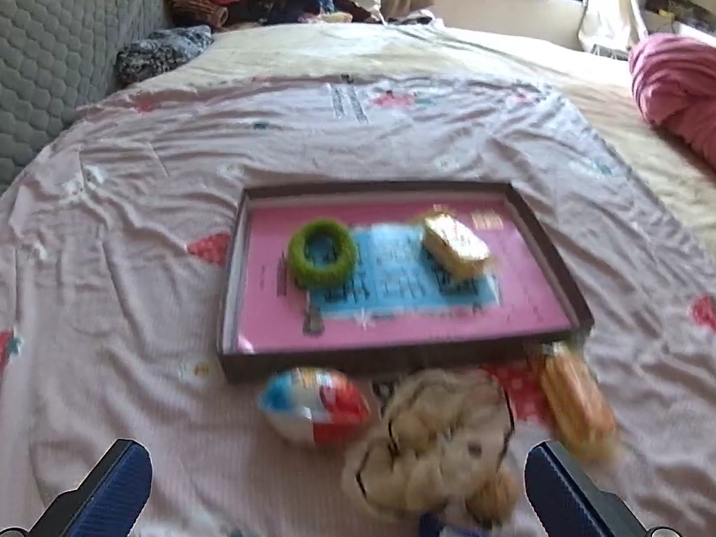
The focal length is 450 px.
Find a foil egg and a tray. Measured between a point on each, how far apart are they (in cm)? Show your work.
Foil egg: at (317, 405), depth ≈ 27.0 cm
Tray: at (549, 260), depth ≈ 40.5 cm
Offset in the image plane ≈ 24.4 cm
Depth offset = 40.5 - 27.0 = 13.5 cm
Total distance = sqrt(offset in the image plane^2 + depth offset^2) = sqrt(24.4^2 + 13.5^2) = 27.9 cm
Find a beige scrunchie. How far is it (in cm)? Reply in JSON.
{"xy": [437, 441], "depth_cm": 25.1}
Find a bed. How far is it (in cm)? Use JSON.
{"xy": [74, 281], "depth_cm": 40.5}
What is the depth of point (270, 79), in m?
0.800
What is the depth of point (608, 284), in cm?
40.0
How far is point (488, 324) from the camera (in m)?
0.368
